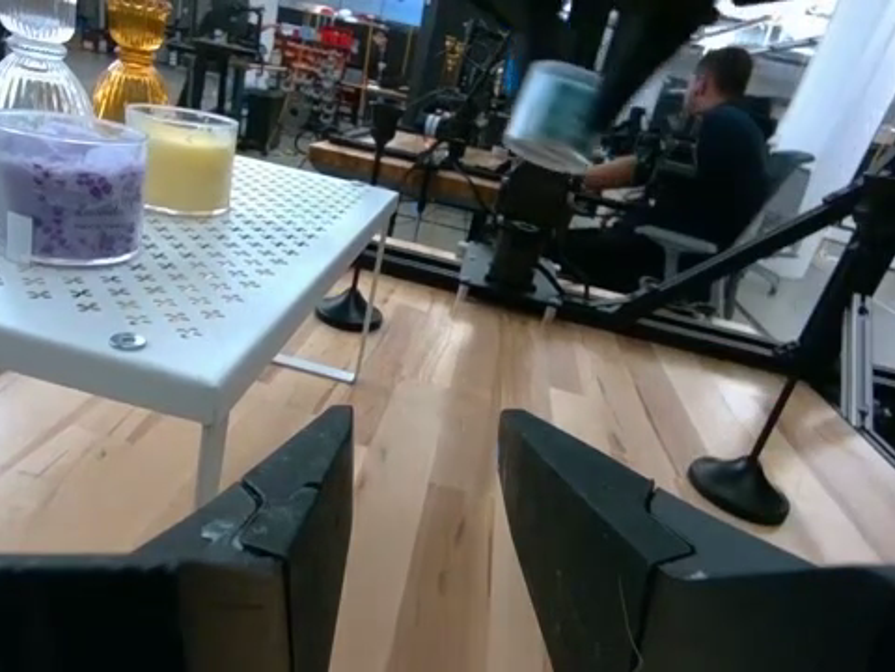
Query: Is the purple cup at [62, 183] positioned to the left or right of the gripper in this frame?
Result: For the purple cup at [62, 183], it's left.
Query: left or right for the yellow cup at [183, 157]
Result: From what I can see, left.
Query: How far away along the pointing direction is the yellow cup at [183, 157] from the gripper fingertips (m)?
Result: Close to 0.208m.
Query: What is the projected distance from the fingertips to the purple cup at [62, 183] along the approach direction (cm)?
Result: Still 11.5cm.
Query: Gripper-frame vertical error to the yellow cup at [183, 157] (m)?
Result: The gripper should go 0.039m up.
